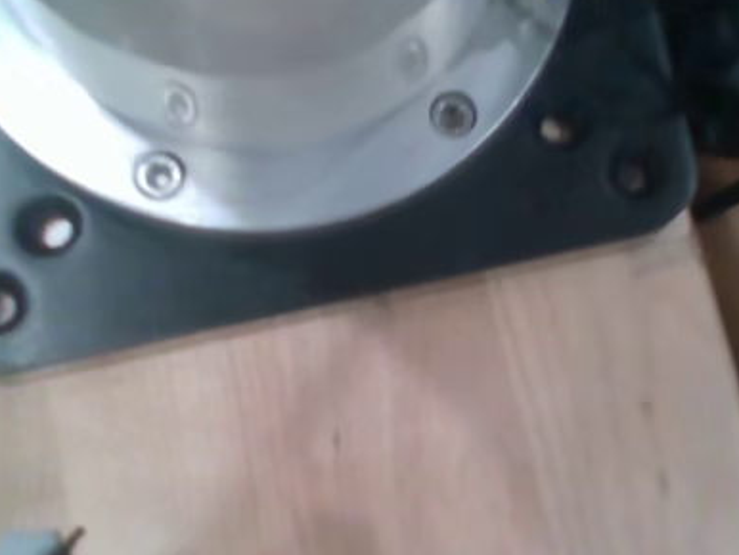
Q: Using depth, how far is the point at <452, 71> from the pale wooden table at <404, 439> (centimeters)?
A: Approximately 7.0 cm
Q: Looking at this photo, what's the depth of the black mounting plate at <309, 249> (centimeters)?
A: Approximately 22.4 cm
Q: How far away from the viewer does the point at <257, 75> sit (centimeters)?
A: Approximately 19.1 cm
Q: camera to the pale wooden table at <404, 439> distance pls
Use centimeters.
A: Approximately 22.3 cm
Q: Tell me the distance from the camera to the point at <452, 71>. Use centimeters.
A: Approximately 21.7 cm
